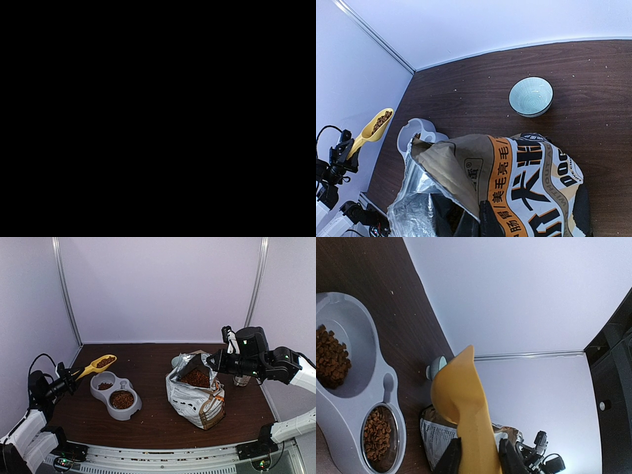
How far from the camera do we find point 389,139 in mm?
695

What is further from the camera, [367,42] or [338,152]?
[367,42]

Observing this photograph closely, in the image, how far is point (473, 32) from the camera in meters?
0.602

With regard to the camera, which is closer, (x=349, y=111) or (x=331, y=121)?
(x=331, y=121)

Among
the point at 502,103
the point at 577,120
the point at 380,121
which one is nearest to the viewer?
the point at 577,120

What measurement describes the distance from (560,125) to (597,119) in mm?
98

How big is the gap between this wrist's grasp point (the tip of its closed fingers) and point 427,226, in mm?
109

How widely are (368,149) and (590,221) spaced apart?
2.845ft

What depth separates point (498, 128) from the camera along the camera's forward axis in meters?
0.458

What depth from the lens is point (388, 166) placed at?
0.614 metres

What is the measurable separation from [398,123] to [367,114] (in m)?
0.183

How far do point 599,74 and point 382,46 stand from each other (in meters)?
0.966

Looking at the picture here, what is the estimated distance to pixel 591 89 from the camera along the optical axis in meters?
0.371

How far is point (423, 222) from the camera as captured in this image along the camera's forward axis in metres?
0.157

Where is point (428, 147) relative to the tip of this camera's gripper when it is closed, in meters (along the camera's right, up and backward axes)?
(-0.035, 0.034, -0.018)

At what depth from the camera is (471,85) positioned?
59.5cm

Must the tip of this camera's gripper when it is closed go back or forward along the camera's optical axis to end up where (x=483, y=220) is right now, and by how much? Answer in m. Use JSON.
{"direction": "back", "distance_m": 0.023}

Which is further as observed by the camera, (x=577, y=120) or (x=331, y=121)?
(x=331, y=121)

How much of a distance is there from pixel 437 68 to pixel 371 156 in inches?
21.39

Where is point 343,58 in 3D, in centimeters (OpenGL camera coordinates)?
(-61.7, 27.5, -57.0)

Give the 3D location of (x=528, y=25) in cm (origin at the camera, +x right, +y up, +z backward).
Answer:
(18.1, 32.1, -50.5)

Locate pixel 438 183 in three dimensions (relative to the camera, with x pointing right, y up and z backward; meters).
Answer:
(-0.021, -0.036, -0.085)

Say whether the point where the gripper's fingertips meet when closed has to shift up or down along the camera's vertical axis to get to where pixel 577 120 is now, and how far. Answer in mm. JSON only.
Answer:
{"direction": "up", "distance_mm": 48}

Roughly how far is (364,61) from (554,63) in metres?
0.833

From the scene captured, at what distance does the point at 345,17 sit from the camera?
0.540 meters

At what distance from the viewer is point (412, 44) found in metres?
0.729

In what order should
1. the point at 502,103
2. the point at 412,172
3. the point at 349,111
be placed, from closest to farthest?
the point at 412,172 < the point at 502,103 < the point at 349,111
